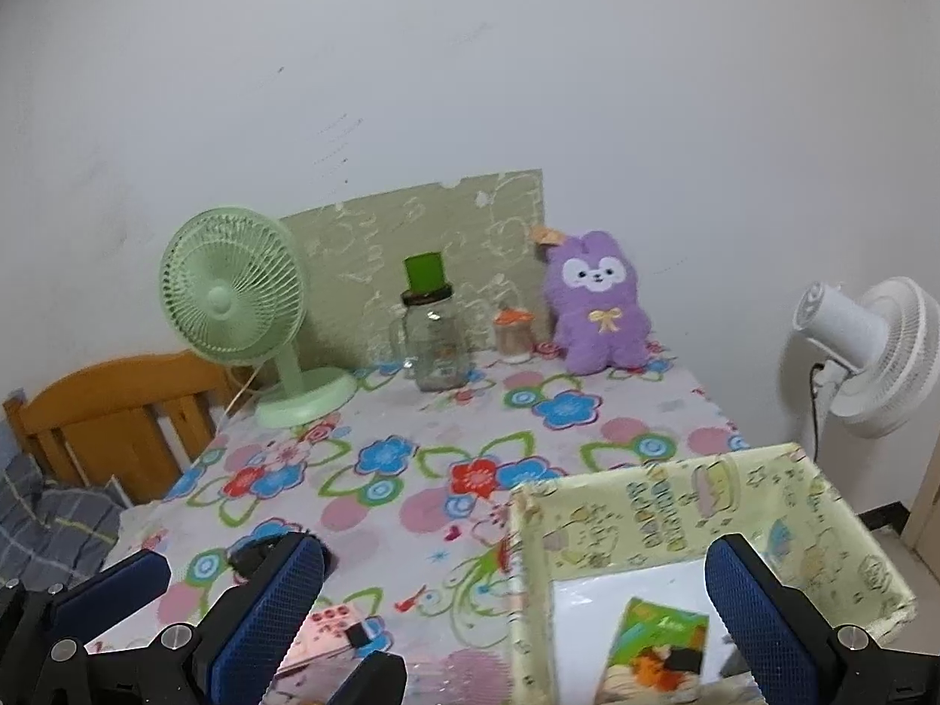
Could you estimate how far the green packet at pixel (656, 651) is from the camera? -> Roughly 22.4 centimetres.
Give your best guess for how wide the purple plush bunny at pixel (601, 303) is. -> Roughly 13.1 centimetres.
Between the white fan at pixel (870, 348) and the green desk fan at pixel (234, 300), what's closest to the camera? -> The green desk fan.
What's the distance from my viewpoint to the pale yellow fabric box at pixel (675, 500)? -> Roughly 27.8 centimetres.
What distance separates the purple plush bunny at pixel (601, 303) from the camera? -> Roughly 61.1 centimetres.
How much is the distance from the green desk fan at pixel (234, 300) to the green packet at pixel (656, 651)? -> Roughly 55.2 centimetres.
